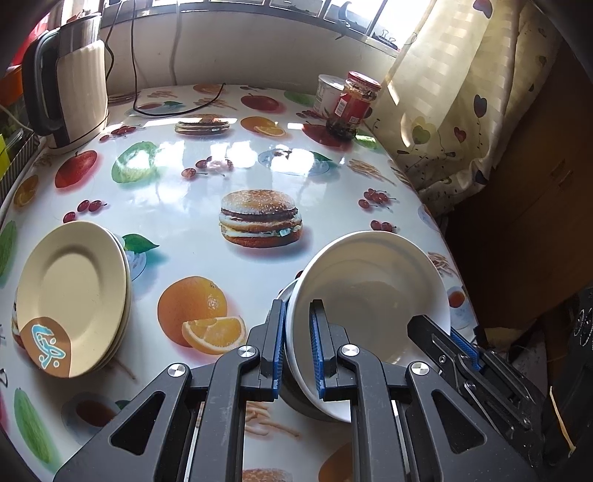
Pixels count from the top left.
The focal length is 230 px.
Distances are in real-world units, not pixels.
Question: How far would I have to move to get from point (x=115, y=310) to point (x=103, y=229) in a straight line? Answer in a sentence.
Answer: I get 80 mm.

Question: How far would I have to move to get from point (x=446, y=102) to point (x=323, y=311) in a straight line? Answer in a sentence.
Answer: I get 575 mm.

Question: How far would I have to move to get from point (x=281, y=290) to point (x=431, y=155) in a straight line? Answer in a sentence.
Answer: I get 548 mm.

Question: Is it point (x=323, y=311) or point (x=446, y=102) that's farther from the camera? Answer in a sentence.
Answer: Point (x=446, y=102) is more distant.

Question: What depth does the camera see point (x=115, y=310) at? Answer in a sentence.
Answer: That's 129 mm.

